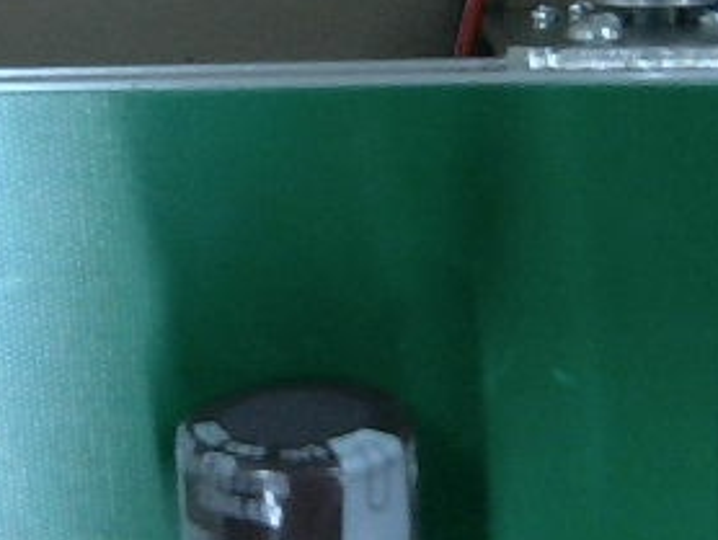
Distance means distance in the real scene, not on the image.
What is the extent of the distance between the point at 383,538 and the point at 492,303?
0.035m

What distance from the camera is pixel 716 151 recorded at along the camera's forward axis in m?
0.159

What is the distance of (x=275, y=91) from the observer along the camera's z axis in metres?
0.158

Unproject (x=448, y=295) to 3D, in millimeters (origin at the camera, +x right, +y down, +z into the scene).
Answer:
(12, 3, 166)

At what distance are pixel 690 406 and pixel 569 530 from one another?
2.5cm

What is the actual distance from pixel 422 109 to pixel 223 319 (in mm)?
40

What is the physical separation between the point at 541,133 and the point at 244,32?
0.083 m

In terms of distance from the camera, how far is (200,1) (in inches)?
8.70

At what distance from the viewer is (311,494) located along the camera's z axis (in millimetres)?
149

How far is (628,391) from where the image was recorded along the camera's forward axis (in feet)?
0.553

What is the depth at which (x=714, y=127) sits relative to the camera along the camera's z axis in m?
0.158

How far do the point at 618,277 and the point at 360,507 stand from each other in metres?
0.047

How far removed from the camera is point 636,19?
0.600 feet

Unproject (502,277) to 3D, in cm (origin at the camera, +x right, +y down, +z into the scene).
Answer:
(1.9, 0.1, 16.5)

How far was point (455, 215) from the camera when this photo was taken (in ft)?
0.533

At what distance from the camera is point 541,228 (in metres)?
0.163

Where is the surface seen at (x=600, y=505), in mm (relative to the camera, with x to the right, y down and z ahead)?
(33, 33, 173)

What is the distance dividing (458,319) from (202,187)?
39 mm
